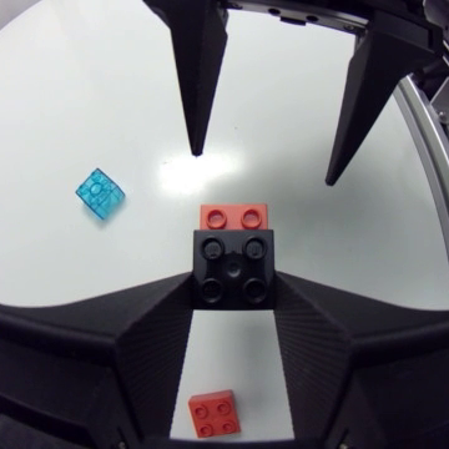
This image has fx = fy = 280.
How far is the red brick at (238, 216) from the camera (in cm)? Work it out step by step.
Actual span ≈ 3.2 cm
Edges: (200, 216), (267, 216)
Span in pixels = 267 - 200 = 67 px
Depth = focal length · actual span / span in pixels = 280 · 3.2 / 67 = 13.4 cm
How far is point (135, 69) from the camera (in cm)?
31.5
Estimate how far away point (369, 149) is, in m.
0.26
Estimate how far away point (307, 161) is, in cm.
25.6
